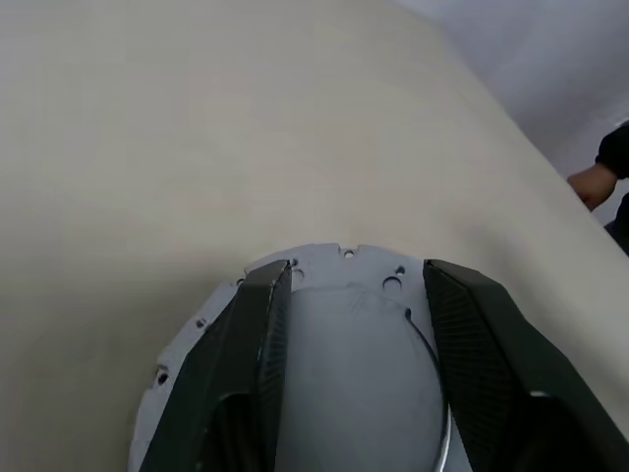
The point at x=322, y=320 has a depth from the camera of 4 in.
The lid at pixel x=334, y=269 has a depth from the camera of 4 in.
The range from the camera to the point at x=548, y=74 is 34 in.
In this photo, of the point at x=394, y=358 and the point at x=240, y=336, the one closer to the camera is the point at x=240, y=336.
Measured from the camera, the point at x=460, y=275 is 3 in away.
